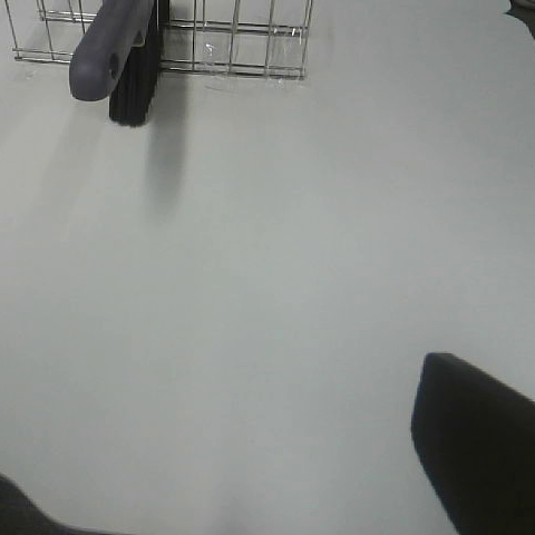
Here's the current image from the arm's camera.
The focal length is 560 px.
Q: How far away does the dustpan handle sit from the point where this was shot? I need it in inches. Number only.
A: 14.9
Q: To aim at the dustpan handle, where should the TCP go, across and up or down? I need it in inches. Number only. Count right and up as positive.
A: -1.8, 3.0
